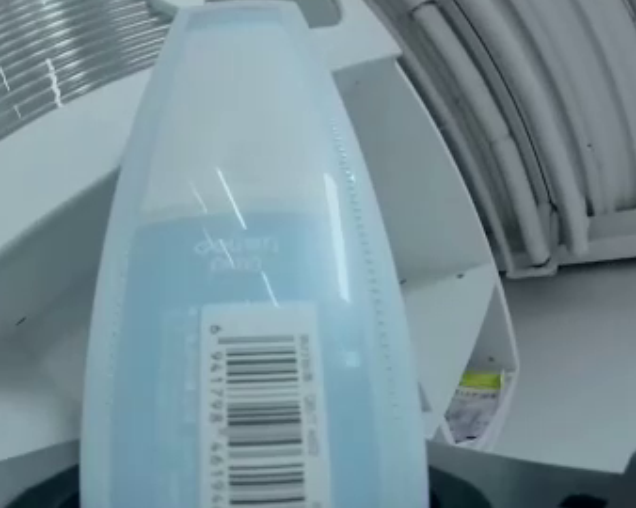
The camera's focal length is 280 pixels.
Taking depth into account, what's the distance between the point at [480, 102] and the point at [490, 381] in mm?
832 millimeters

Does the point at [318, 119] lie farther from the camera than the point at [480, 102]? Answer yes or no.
No

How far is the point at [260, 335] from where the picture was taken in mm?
66 millimeters

